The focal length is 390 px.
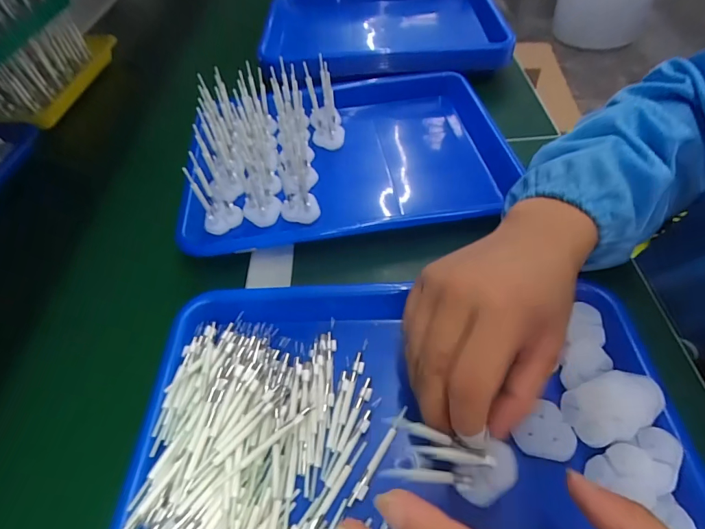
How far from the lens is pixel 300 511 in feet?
0.76

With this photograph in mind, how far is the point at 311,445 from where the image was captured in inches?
9.96

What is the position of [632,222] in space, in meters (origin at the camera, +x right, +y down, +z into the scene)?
(0.182, -0.027, 0.255)

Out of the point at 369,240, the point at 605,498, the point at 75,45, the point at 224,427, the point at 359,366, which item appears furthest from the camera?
the point at 75,45

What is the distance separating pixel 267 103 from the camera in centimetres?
45.3

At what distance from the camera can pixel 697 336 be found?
31.2cm

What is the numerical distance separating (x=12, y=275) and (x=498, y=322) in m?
0.78

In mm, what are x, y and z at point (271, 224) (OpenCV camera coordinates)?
(-80, -40, 387)

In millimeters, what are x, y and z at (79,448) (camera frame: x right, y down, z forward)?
(-480, 324, 691)

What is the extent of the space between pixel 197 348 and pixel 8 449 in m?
0.64

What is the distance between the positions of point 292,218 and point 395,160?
0.453 feet

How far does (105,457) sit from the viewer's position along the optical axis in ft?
2.35

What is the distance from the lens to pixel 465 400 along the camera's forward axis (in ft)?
0.65

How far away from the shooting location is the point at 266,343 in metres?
0.30

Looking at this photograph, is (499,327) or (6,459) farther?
(6,459)

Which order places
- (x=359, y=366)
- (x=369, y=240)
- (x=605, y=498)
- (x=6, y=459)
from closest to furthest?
(x=605, y=498) < (x=359, y=366) < (x=369, y=240) < (x=6, y=459)

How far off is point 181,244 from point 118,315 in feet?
1.62

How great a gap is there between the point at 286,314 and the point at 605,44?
2.69 m

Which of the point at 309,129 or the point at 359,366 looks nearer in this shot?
the point at 359,366

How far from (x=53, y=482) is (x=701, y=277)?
0.93 metres

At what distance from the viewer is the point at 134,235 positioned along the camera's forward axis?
717 millimetres

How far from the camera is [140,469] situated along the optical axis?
0.24 meters

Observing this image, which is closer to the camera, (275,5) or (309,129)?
(309,129)
